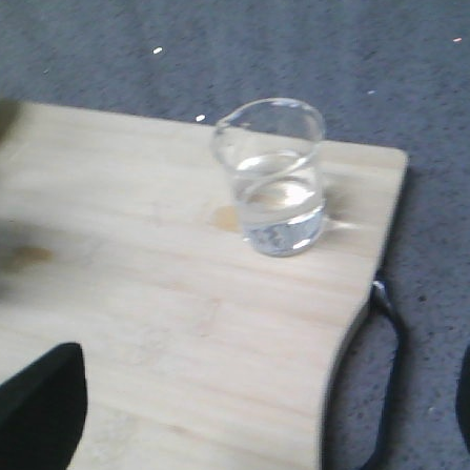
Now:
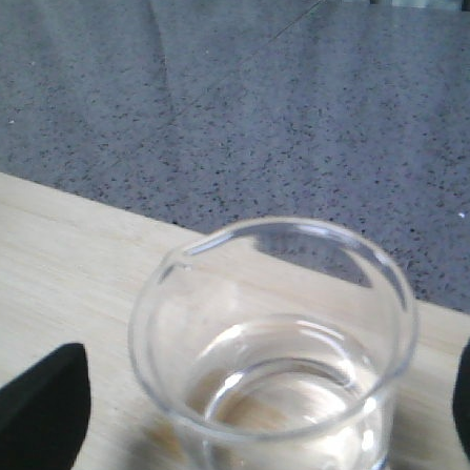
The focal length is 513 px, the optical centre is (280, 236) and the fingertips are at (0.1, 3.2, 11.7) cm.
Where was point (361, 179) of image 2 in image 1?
[307, 77]
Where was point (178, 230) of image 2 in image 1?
[197, 126]
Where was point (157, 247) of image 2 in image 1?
[187, 138]
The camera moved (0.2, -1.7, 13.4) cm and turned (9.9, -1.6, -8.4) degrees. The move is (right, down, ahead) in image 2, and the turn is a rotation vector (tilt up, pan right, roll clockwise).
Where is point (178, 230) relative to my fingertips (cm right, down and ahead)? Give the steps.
Same point in image 1: (197, 126)
Lens distortion: small
With the camera's turn undone = (197, 126) rotated by (-9.9, 1.6, 8.4) degrees = (223, 207)
Shift in x = 223 − 178 = 45 px
Pixels from centre = 223 − 280 = -57 px
Depth = (focal length × move right − pixels from centre × move ahead) / shift = (513 × 0.2 − (-57) × 13.4) / 45 = (102.6 − (-763.8)) / 45 = 866.4 / 45 = 19.3 cm
Right of the camera = (x − centre x) × depth / focal length = (178 − 280) × 19.3 / 513 = -3.8 cm
Down from the camera = (y − centre y) × depth / focal length = (230 − 236) × 19.3 / 513 = -0.2 cm
Offset = (right, down, depth) − fingertips = (-3.8, -0.2, 19.3) − (0.1, 3.2, 11.7) = (-3.9, -3.4, 7.6) cm
Between the fingers? no
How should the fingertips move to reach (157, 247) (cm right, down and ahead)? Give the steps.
Same point in image 1: (187, 138)
Lens distortion: small
With the camera's turn undone = (187, 138) rotated by (-9.9, 1.6, 8.4) degrees = (212, 217)
Shift in x = 212 − 157 = 55 px
Pixels from centre = 212 − 280 = -68 px
Depth = (focal length × move right − pixels from centre × move ahead) / shift = (513 × 0.2 − (-68) × 13.4) / 55 = (102.6 − (-911.2)) / 55 = 1013.8 / 55 = 18.4 cm
Right of the camera = (x − centre x) × depth / focal length = (157 − 280) × 18.4 / 513 = -4.4 cm
Down from the camera = (y − centre y) × depth / focal length = (247 − 236) × 18.4 / 513 = 0.4 cm
Offset = (right, down, depth) − fingertips = (-4.4, 0.4, 18.4) − (0.1, 3.2, 11.7) = (-4.5, -2.8, 6.7) cm
Between the fingers? no
